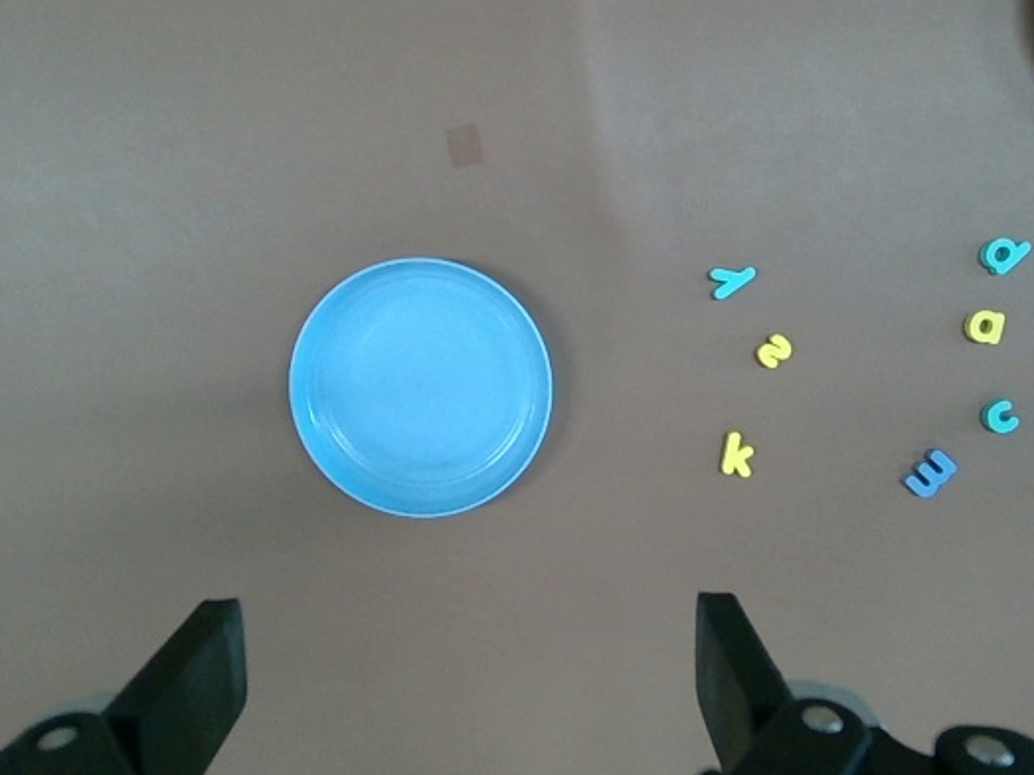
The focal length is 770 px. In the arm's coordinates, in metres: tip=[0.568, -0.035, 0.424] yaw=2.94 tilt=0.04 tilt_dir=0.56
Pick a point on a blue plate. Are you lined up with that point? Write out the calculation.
Blue plate: pixel (420, 388)
Where the gripper would land: (526, 338)
Error right in the image ≈ -0.084 m
Error up in the image ≈ -0.039 m
Image right, in the arm's axes = (cos(yaw), sin(yaw)) = (cos(2.94), sin(2.94)) = (-0.980, 0.200)
Image up, in the arm's axes = (-sin(yaw), cos(yaw)) = (-0.200, -0.980)
Move = error right × image right + error up × image up = -0.084 × (-0.980, 0.200) + (-0.039) × (-0.200, -0.980) = (0.090, 0.021) m
New position = tip + move = (0.568, -0.035) + (0.090, 0.021) = (0.658, -0.014) m
Length of the move = √(0.090² + 0.021²) = 0.092 m
Lined up (within 0.02 m)? 0.092 ≥ 0.02, so no
